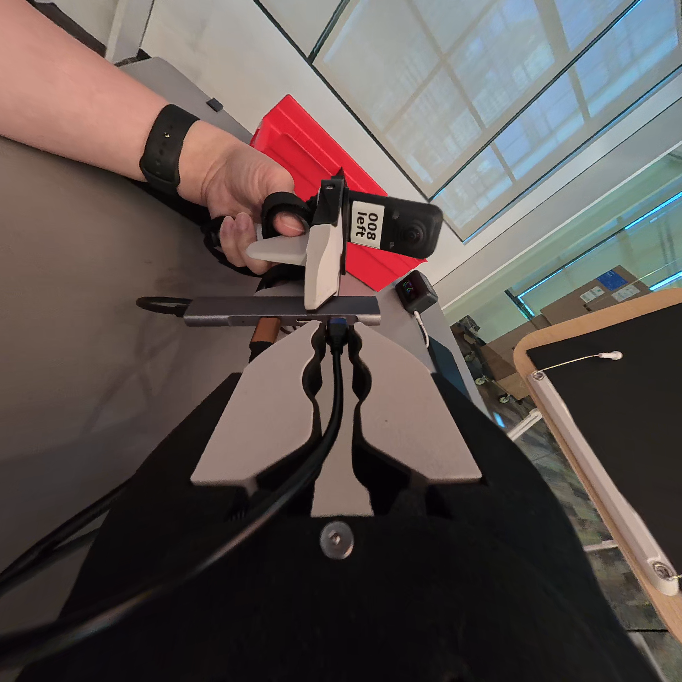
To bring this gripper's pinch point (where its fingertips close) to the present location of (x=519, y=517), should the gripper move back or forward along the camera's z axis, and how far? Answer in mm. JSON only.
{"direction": "back", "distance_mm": 88}

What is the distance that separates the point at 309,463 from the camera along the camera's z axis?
7.1cm

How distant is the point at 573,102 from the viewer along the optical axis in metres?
2.456

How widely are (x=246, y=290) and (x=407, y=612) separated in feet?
0.926

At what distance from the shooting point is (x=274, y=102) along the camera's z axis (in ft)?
7.178

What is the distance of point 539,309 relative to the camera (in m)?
4.292

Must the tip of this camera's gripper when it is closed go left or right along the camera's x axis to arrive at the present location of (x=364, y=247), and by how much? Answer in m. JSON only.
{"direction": "right", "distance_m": 0.038}

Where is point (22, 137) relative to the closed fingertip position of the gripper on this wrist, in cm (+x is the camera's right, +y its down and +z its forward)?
(-21.5, -13.1, 4.9)

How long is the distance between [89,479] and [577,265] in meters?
4.998

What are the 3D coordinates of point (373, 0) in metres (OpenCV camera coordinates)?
(0.221, -2.294, 1.928)

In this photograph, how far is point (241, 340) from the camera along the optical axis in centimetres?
24.9

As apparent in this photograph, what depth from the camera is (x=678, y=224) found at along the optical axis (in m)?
3.440

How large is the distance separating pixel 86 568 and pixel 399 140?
3129 millimetres

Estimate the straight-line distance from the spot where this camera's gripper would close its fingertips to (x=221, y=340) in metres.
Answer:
0.131

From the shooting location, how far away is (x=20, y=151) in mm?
202

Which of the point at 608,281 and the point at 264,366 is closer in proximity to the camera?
the point at 264,366

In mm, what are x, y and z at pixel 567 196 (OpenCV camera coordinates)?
(2236, -1426, 2825)

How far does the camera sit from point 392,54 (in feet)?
7.003

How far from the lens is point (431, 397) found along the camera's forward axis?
0.282 feet

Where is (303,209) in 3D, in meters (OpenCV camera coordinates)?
(-0.025, -0.087, 0.189)

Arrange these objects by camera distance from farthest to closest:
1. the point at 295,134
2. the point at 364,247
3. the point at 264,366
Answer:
the point at 295,134
the point at 364,247
the point at 264,366

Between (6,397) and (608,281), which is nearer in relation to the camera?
(6,397)

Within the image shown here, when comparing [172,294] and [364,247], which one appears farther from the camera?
[364,247]

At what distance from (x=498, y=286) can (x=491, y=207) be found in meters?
0.876

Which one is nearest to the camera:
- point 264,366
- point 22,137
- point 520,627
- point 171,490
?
point 520,627

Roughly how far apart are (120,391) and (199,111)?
1.580ft

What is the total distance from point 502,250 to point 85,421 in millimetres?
3687
